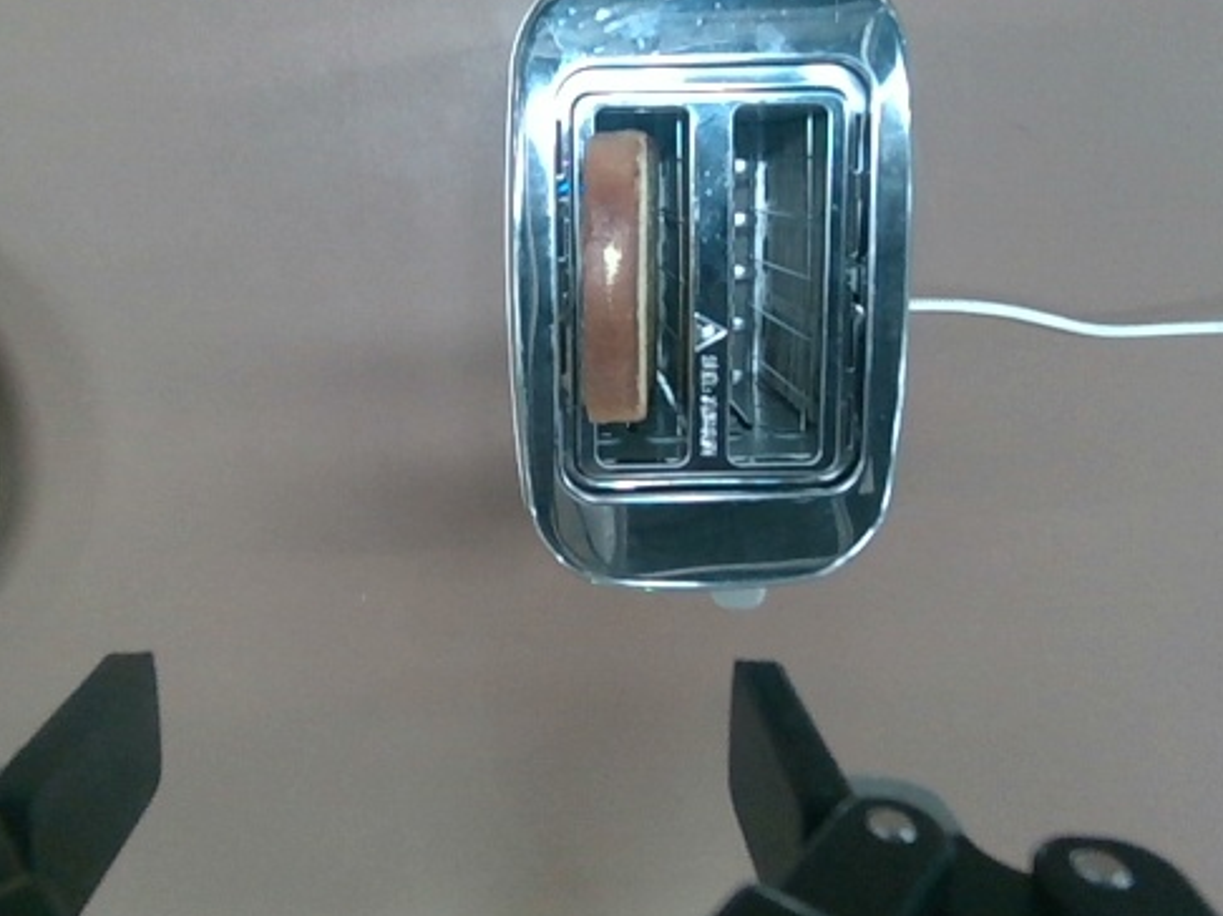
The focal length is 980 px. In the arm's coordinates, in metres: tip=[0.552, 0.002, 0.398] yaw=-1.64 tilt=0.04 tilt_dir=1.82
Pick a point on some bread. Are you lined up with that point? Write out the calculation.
Bread: at (617, 172)
Spot straight below the gripper: (517, 343)
Gap right in the picture ≈ 0.041 m
Gap up in the picture ≈ 0.090 m
Picture right, in the arm's axes = (cos(yaw), sin(yaw)) = (cos(-1.64), sin(-1.64)) = (-0.069, -0.998)
Picture up, in the arm's axes = (-sin(yaw), cos(yaw)) = (0.998, -0.069)
Move = gap right × picture right + gap up × picture up = 0.041 × (-0.069, -0.998) + 0.090 × (0.998, -0.069) = (0.087, -0.047) m
Goal = tip + move = (0.552, 0.002) + (0.087, -0.047) = (0.639, -0.045) m
Distance to move = √(0.087² + (-0.047)²) = 0.099 m
Lined up (within 0.02 m)? 0.099 ≥ 0.02, so no
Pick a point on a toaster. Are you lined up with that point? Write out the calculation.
Toaster: at (710, 99)
Spot straight below the gripper: (517, 343)
Gap right in the picture ≈ 0.078 m
Gap up in the picture ≈ 0.117 m
Picture right, in the arm's axes = (cos(yaw), sin(yaw)) = (cos(-1.64), sin(-1.64)) = (-0.069, -0.998)
Picture up, in the arm's axes = (-sin(yaw), cos(yaw)) = (0.998, -0.069)
Move = gap right × picture right + gap up × picture up = 0.078 × (-0.069, -0.998) + 0.117 × (0.998, -0.069) = (0.111, -0.086) m
Goal = tip + move = (0.552, 0.002) + (0.111, -0.086) = (0.663, -0.084) m
Distance to move = √(0.111² + (-0.086)²) = 0.140 m
Lined up (within 0.02 m)? 0.140 ≥ 0.02, so no
